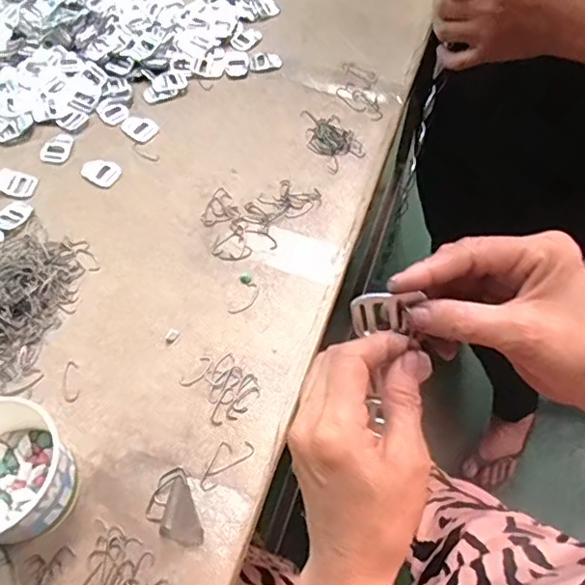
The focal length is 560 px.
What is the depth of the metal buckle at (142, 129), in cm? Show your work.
Edge pixels: (127, 117), (152, 139)
Real size ~ 3.7 cm
Apparent size = sqrt((152 - 127)**2 + (139 - 117)**2) = 33 px
Distance from the camera = focal length * real size / apparent size = 560 * 3.7 / 33 = 62.8 cm
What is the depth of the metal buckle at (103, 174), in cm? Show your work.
Edge pixels: (80, 172), (122, 172)
Real size ~ 4.4 cm
Apparent size = 122 - 80 = 42 px
Distance from the camera = focal length * real size / apparent size = 560 * 4.4 / 42 = 58.7 cm
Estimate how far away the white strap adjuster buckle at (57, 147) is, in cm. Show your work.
Edge pixels: (40, 150), (71, 150)
Real size ~ 3.5 cm
Apparent size = 71 - 40 = 31 px
Distance from the camera = focal length * real size / apparent size = 560 * 3.5 / 31 = 63.2 cm
